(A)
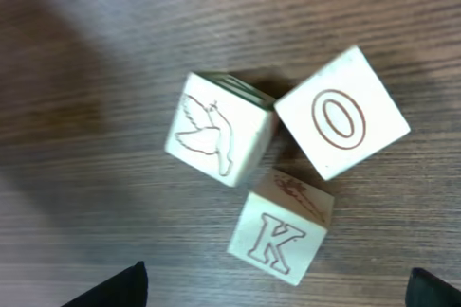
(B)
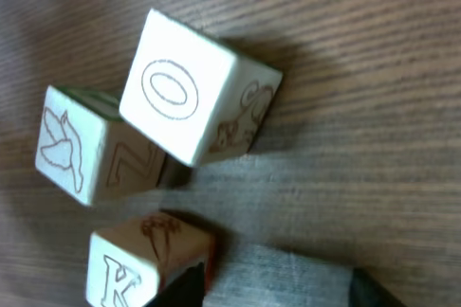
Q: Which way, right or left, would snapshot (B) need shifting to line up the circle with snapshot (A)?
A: Right
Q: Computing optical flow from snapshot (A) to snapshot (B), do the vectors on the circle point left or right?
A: Left
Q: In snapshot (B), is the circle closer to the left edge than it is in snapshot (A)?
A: Yes
